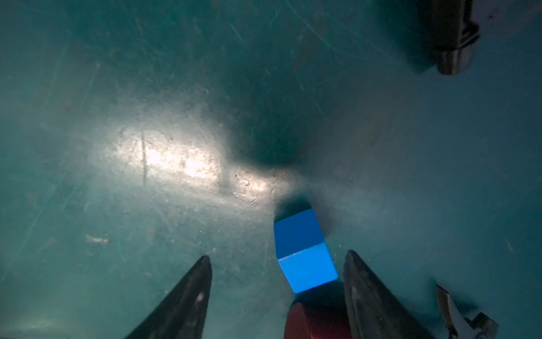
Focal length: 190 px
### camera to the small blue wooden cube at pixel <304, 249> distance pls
Around 107 millimeters

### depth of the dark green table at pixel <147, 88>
Around 101 millimeters

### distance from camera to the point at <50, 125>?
Around 104 millimeters

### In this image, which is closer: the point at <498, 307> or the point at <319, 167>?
The point at <319, 167>

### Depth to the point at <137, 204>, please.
Around 124 millimeters

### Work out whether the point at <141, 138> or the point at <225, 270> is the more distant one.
The point at <225, 270>

